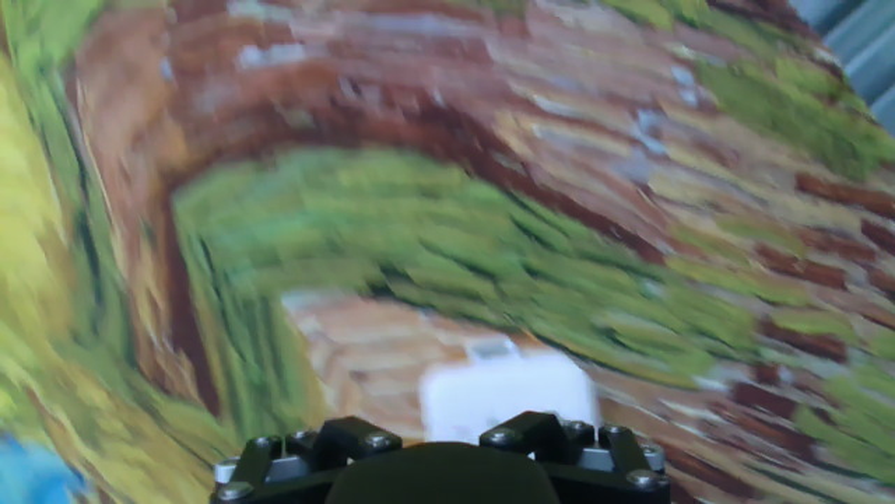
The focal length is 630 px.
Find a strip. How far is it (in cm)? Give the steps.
Position in the image: (506, 392)
Opposite edges: (418, 397), (585, 374)
Apparent size = √((585 − 418)² + (397 − 374)²) = 169 px
Actual size ≈ 7.1 cm
Depth = focal length × actual size ÷ apparent size = 630 × 7.1 ÷ 169 = 26.5 cm
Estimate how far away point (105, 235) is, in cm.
28.3
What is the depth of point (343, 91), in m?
0.29
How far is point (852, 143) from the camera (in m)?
0.30
